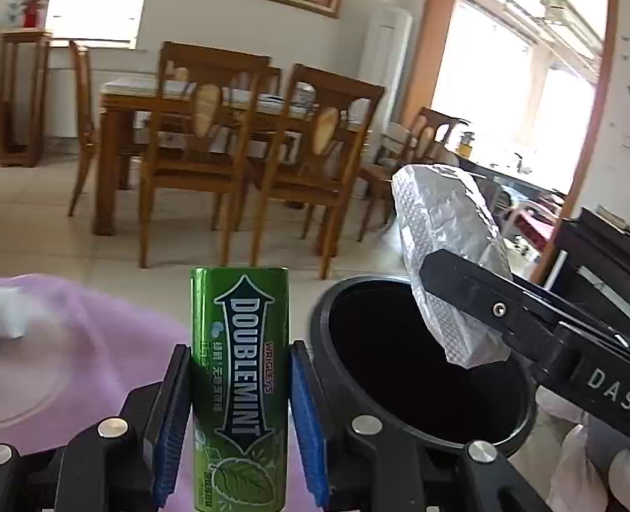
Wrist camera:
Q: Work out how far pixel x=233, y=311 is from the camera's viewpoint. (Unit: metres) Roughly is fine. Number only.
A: 0.1
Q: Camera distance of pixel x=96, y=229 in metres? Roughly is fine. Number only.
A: 1.8
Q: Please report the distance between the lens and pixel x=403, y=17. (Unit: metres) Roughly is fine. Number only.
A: 3.0
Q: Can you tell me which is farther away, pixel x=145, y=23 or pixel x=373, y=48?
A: pixel x=373, y=48
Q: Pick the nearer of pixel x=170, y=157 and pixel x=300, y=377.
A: pixel x=300, y=377
